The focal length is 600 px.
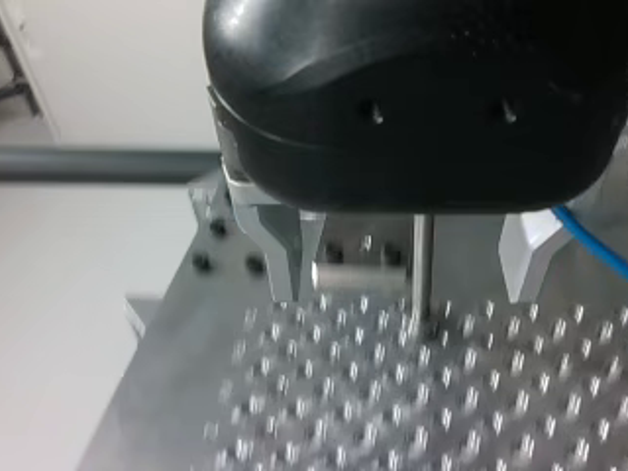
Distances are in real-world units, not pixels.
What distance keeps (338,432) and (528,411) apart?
0.251ft

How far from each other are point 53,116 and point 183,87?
0.432 m

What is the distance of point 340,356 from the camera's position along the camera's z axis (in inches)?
10.50

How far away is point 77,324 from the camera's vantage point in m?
1.296

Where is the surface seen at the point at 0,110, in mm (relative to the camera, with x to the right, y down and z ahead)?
(-1053, -420, 2113)

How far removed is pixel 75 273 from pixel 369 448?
52.46 inches

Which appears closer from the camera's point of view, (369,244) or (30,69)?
(369,244)

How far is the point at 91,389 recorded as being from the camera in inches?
45.34

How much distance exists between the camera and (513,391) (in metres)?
0.240

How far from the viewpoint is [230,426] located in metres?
0.245

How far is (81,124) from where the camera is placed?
6.001 ft

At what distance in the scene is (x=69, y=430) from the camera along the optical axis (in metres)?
1.080

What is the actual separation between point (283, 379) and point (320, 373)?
16 millimetres

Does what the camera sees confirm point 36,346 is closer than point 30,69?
Yes

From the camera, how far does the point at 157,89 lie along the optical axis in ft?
5.591

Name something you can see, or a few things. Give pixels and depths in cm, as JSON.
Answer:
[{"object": "post", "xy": [422, 260], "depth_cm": 24.6}]

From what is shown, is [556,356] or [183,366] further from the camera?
[183,366]

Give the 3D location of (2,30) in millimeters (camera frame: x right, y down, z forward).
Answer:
(-934, -617, 1886)
